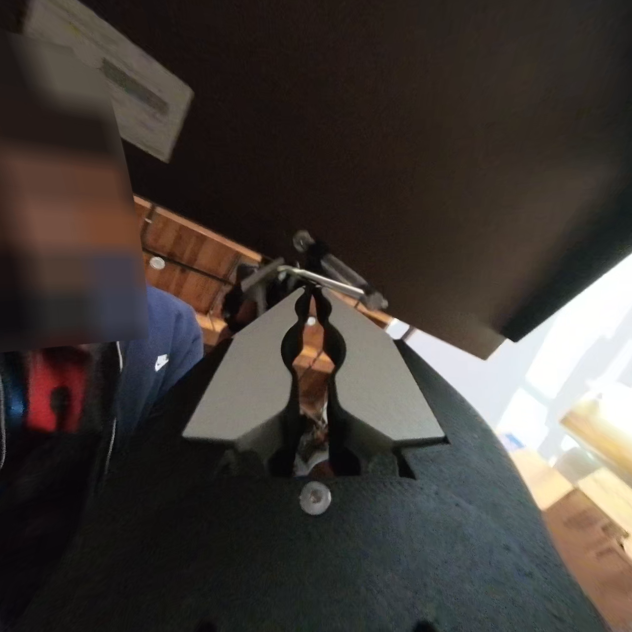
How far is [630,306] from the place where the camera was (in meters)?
2.462

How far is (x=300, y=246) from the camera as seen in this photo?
24.3 centimetres

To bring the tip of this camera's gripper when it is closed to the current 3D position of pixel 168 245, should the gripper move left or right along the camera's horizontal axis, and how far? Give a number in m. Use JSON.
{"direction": "left", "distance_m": 1.540}

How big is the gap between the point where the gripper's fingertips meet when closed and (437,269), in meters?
0.287

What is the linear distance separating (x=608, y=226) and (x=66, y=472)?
94.7 centimetres

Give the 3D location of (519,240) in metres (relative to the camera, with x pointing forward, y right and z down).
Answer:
(0.413, 0.318, -0.118)

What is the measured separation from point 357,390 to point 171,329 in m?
0.485

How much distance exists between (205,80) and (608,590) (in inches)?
93.70

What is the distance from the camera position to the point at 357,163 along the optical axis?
250 mm

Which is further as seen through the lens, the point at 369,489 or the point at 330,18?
the point at 330,18

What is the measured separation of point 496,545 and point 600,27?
469mm

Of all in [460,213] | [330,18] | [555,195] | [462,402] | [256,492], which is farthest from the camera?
[555,195]

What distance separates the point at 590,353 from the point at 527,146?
3.347m

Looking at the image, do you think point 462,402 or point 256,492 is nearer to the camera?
point 256,492

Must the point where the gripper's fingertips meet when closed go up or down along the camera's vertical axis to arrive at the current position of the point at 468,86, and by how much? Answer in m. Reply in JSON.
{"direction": "up", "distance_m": 0.201}

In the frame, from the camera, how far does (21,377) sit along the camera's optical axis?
0.328 metres

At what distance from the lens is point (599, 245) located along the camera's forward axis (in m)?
0.493

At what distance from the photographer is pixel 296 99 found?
0.204 metres

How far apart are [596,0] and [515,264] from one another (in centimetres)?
29.7

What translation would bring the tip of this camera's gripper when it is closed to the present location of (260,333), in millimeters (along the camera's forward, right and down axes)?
(-54, -19, 21)

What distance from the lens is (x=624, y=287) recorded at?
2.521 metres

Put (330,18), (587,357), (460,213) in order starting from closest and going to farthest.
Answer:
(330,18)
(460,213)
(587,357)

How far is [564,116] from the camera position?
0.314 metres

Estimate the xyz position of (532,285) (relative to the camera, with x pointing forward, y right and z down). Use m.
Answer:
(0.507, 0.413, -0.058)

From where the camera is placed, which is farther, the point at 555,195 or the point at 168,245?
the point at 168,245

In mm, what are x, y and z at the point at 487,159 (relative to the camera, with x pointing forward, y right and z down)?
(306, 197, -180)

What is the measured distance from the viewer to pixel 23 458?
324mm
